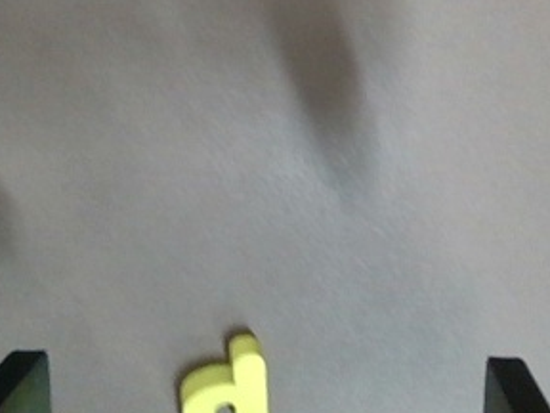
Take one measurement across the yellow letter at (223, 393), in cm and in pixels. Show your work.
Real size ≈ 2.3 cm
Edge pixels: (182, 396), (266, 390)
Size in the image = sqrt((266 - 182)^2 + (396 - 390)^2) = 84 px
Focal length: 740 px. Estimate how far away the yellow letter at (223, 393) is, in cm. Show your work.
Depth = focal length * real size / size in the image = 740 * 2.3 / 84 = 20.3 cm
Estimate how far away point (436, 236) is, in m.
0.204
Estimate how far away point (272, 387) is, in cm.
21.4
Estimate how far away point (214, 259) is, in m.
0.190
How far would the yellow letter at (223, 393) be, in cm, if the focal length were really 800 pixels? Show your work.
Depth = focal length * real size / size in the image = 800 * 2.3 / 84 = 21.9 cm
